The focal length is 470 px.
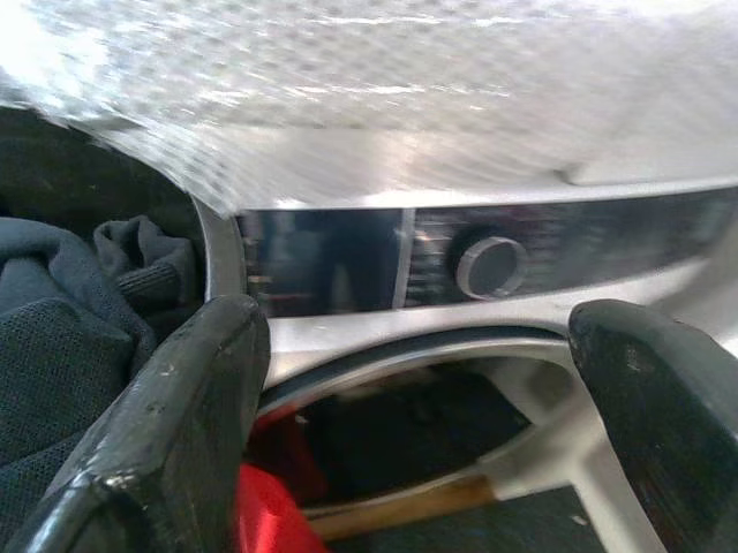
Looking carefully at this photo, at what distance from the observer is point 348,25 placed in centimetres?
15.4

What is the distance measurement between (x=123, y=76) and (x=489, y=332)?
0.947 feet

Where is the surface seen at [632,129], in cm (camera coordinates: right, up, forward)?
(13.3, 7.5, 24.0)

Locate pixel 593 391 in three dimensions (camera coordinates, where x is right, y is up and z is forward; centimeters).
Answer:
(4.2, -2.2, 9.0)

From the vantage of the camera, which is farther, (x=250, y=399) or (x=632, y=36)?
(x=632, y=36)

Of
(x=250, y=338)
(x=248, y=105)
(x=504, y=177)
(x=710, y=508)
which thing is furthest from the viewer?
(x=504, y=177)

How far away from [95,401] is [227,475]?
0.104 m

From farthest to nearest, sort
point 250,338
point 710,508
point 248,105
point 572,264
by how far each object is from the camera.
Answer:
1. point 572,264
2. point 248,105
3. point 250,338
4. point 710,508

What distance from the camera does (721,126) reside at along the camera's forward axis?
0.260m

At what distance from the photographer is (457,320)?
35.2 centimetres

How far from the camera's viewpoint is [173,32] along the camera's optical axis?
146 millimetres

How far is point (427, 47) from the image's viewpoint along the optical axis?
0.165 meters

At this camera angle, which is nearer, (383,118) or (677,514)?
(677,514)

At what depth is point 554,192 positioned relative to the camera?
0.273 m

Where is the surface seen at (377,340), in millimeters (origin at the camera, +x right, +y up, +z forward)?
(3, -47, 339)

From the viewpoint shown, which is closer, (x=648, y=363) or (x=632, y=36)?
(x=648, y=363)

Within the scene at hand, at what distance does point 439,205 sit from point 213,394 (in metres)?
0.196

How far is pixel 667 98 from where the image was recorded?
222 millimetres

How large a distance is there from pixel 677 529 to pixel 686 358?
0.079ft

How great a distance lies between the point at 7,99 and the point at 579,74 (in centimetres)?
20.6

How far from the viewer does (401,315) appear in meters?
0.335

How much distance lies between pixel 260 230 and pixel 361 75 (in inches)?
3.54

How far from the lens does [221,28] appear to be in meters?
0.148
